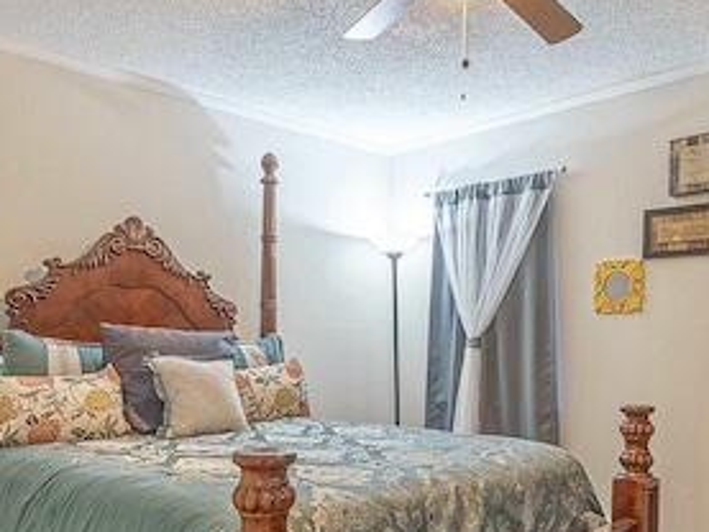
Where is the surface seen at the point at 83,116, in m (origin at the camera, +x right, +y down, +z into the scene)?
(-1.32, -0.71, 3.83)

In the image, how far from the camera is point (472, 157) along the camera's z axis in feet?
15.3

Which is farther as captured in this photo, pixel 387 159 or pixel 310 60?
pixel 387 159

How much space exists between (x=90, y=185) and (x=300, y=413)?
155 cm

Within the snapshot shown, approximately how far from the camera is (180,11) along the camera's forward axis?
3257mm

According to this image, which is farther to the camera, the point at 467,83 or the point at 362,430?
the point at 467,83

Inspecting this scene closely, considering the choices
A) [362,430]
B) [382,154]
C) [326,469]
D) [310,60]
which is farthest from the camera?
[382,154]

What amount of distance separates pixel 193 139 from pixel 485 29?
5.81 ft

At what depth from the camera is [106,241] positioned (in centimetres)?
372

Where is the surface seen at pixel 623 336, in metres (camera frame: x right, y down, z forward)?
(1.45, 0.39, 3.76)

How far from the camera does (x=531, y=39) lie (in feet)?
11.1

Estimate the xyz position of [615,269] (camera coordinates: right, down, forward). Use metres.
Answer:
(1.42, 0.03, 3.83)

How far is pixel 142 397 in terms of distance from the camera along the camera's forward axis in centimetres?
317

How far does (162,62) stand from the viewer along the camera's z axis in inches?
151

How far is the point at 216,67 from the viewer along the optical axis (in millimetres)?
3869

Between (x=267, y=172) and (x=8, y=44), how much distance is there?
1.38 m

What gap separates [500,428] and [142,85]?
2.74 meters

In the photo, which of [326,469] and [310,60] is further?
[310,60]

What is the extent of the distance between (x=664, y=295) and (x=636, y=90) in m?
1.09

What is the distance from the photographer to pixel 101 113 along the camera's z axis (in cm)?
389

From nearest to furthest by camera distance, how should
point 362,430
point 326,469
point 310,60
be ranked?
point 326,469
point 362,430
point 310,60

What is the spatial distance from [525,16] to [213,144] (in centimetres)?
230

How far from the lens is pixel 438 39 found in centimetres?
342
